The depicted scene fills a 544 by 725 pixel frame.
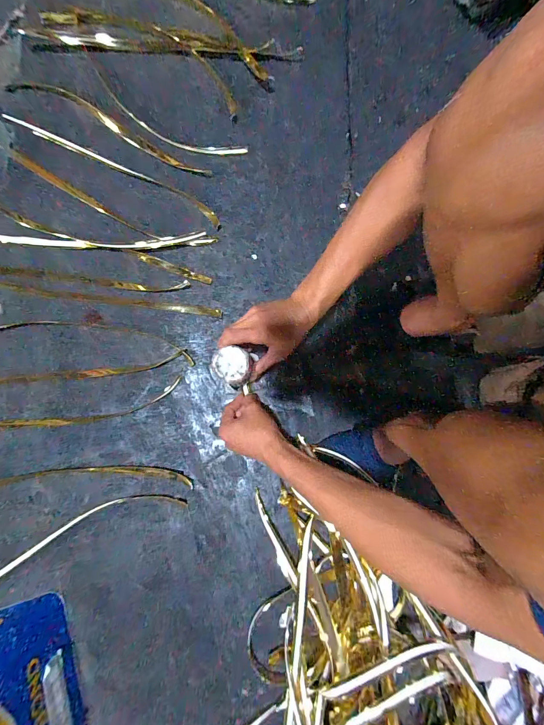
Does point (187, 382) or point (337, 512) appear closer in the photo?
point (337, 512)

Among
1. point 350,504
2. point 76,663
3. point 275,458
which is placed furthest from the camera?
point 76,663

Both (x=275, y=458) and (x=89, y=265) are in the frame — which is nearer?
(x=275, y=458)

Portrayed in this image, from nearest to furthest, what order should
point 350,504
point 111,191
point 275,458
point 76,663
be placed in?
point 350,504 → point 275,458 → point 76,663 → point 111,191

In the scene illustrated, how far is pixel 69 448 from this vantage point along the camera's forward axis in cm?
49.3

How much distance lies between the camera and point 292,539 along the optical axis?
0.49 meters

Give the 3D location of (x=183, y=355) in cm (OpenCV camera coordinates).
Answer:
(-16.4, -1.7, 53.6)

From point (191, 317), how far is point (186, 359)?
0.08 meters

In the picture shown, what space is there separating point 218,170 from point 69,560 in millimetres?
731

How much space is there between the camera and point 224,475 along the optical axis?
50.6 cm

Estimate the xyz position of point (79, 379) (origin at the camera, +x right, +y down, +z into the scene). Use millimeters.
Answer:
(-340, 27, 505)

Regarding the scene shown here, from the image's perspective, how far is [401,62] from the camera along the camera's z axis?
610 millimetres

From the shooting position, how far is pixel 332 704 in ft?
1.42

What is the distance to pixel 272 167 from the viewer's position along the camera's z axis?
57.1 cm

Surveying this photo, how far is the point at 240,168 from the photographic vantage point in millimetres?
557

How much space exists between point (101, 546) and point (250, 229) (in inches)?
24.07

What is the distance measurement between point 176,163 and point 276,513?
66.6 cm

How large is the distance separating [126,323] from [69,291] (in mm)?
128

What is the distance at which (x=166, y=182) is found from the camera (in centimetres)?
54.3

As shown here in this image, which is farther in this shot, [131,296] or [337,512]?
[131,296]

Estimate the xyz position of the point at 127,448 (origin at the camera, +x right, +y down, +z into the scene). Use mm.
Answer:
(-250, 144, 506)

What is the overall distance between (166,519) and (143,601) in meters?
0.12

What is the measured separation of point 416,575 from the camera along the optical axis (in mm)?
279
